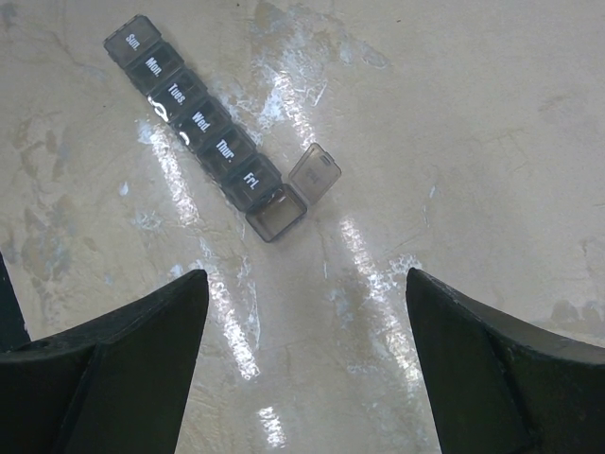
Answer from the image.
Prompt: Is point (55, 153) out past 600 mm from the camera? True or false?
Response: false

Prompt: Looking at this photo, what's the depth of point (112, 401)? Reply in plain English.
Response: Along the camera's viewing axis, point (112, 401) is 78 mm out.

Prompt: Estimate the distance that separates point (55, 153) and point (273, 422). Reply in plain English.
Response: A string stretched from point (55, 153) to point (273, 422) would measure 268 mm.

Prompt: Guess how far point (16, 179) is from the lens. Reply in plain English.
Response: Point (16, 179) lies at roughly 292 mm from the camera.

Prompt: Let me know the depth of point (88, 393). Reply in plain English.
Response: Seen from the camera, point (88, 393) lies at a depth of 69 mm.

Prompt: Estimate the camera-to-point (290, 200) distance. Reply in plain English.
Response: Measured from the camera, point (290, 200) is 260 mm away.

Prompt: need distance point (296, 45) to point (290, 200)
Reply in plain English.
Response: As the crow flies, point (296, 45) to point (290, 200) is 131 mm.

